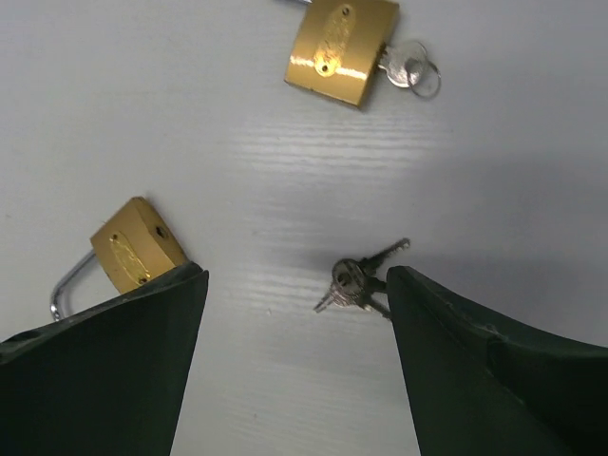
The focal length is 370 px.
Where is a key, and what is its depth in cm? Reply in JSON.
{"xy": [355, 282], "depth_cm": 19.5}
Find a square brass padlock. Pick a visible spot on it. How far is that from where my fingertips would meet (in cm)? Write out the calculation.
Where the fingertips would meet: pixel (295, 272), depth ≈ 14.9 cm
Square brass padlock: pixel (343, 35), depth ≈ 16.9 cm
Ahead = object depth − fingertip depth = 16.9 − 14.9 = 2.0 cm
Right of the fingertips ≈ 2.2 cm
Down from the fingertips ≈ -10.5 cm
Total distance = √(ahead² + right² + down²) = √(2.0² + 2.2² + (-10.5)²) = 10.9 cm
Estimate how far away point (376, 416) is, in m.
0.203
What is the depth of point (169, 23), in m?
0.213
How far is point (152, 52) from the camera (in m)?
0.218
